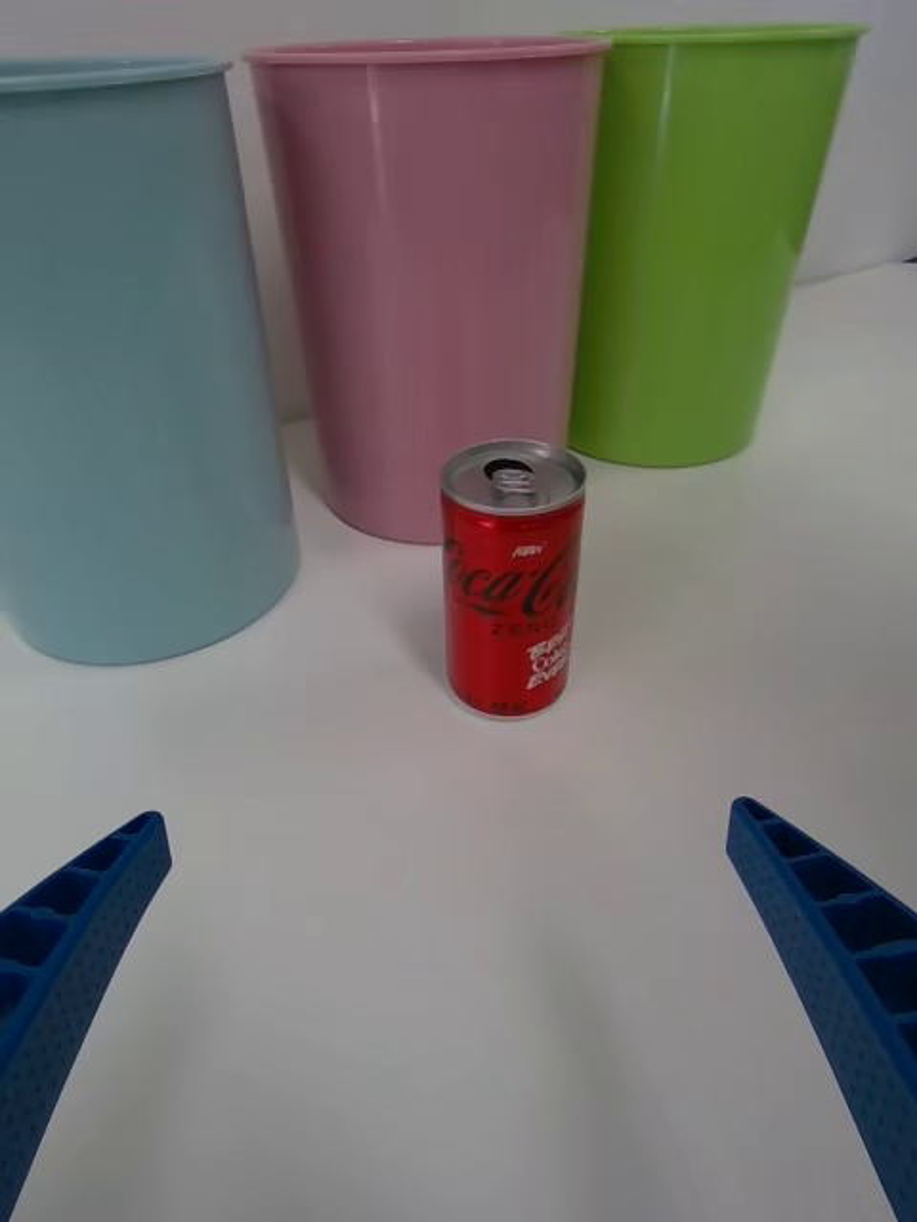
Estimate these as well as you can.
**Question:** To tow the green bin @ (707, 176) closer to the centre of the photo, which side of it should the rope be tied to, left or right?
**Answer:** left

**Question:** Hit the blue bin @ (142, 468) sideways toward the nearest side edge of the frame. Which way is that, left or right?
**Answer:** left

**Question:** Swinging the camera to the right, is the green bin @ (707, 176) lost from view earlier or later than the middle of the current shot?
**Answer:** later

